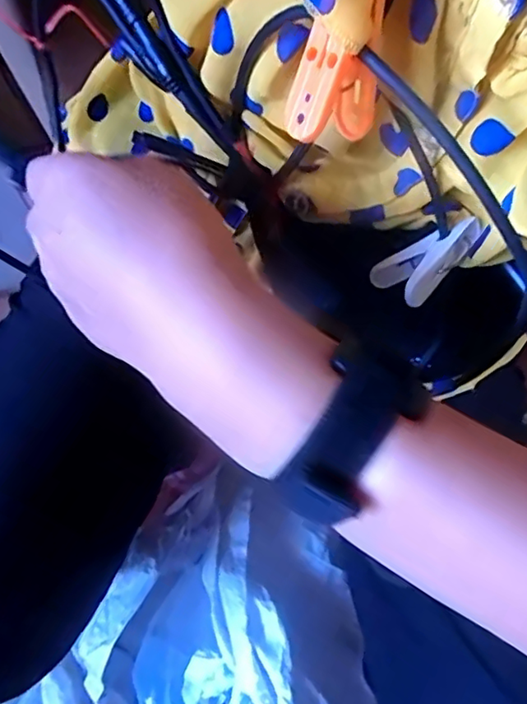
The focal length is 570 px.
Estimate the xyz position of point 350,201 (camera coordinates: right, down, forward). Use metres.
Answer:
(0.044, -0.076, 0.280)

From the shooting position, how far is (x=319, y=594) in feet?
1.650

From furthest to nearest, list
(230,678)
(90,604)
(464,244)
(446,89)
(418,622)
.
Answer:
(230,678)
(90,604)
(418,622)
(464,244)
(446,89)

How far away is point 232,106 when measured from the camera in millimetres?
290

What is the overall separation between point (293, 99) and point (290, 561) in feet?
1.366

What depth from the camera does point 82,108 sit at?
399mm

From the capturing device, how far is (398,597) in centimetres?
37.0

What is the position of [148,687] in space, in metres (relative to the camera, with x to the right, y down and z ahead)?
(-0.101, 0.302, 0.529)

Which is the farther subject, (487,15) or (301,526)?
(301,526)

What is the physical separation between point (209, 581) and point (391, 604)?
0.162 m

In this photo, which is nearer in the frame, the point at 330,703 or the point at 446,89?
the point at 446,89

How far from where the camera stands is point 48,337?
41.2 cm

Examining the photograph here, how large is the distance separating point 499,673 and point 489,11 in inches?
12.41

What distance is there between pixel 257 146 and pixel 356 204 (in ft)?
0.193

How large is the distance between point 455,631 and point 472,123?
28.0 cm

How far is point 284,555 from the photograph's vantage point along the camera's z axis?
0.510 meters

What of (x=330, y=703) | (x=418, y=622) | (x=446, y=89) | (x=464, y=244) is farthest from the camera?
(x=330, y=703)

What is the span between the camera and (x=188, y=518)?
0.640m

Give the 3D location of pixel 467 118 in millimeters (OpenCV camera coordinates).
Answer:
(83, -95, 222)

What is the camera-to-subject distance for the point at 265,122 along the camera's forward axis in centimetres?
29.0

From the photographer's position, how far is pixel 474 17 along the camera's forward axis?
0.608ft

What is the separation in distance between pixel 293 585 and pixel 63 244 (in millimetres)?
384

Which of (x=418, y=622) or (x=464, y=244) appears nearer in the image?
(x=464, y=244)
